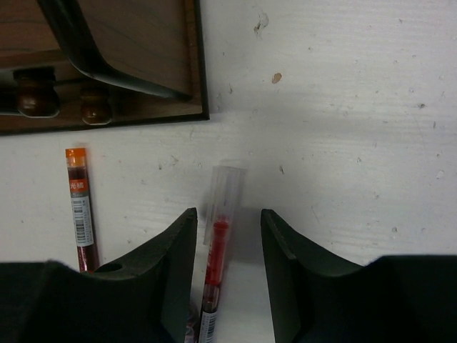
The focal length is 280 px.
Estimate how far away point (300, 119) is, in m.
0.144
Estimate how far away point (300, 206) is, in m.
0.150
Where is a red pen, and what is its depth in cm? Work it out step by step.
Location: (226, 184)
Edges: (200, 321), (229, 167)
Size in the image = sqrt((229 - 200)^2 + (321 - 167)^2) = 157 px
Actual size: about 9.1 cm
Distance = focal length * actual size / size in the image = 280 * 9.1 / 157 = 16.2 cm
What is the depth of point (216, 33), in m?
0.144
